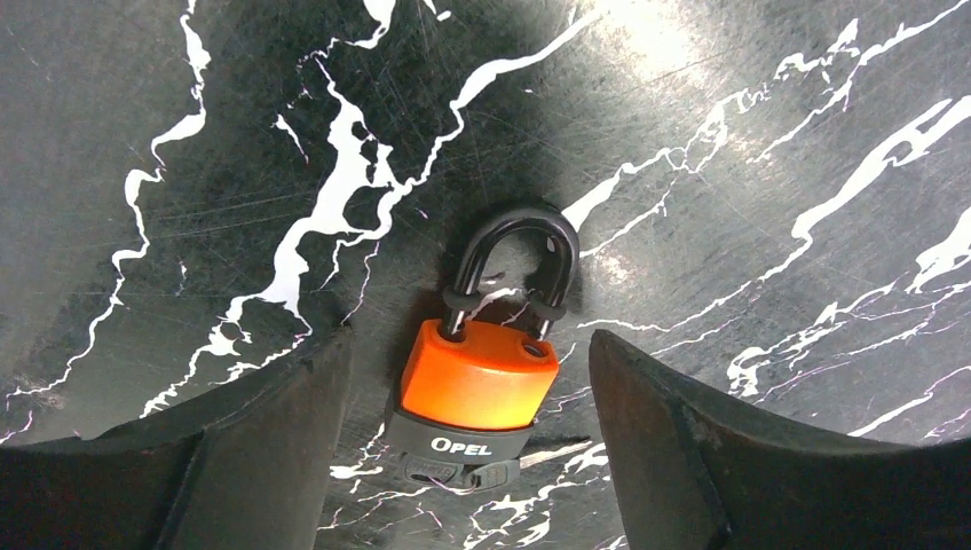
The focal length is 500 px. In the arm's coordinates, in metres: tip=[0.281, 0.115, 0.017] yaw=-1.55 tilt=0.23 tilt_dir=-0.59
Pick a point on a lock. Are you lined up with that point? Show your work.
Lock: pixel (470, 390)
Where the gripper would land: (468, 338)
Error right in the picture ≈ -0.002 m
Error up in the picture ≈ -0.004 m
Picture right, in the arm's axes = (cos(yaw), sin(yaw)) = (cos(-1.55), sin(-1.55)) = (0.021, -1.000)
Picture up, in the arm's axes = (-sin(yaw), cos(yaw)) = (1.000, 0.021)
Move = error right × picture right + error up × picture up = -0.002 × (0.021, -1.000) + (-0.004) × (1.000, 0.021) = (-0.004, 0.002) m
Target = tip + move = (0.281, 0.115) + (-0.004, 0.002) = (0.277, 0.117) m
Distance to move = √((-0.004)² + 0.002²) = 0.004 m
Lined up (within 0.02 m)? 0.004 < 0.02, so yes
